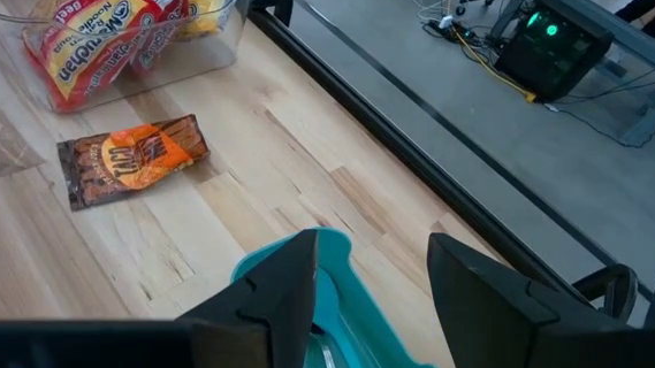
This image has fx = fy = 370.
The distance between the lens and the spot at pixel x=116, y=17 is 0.35 m.
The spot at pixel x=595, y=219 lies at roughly 2.01 m from the camera.
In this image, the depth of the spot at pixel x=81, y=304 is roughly 0.28 m.
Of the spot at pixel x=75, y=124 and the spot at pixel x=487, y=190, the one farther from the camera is the spot at pixel x=487, y=190.
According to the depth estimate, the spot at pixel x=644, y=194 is 2.29 m from the camera.
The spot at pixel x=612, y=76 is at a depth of 2.93 m.
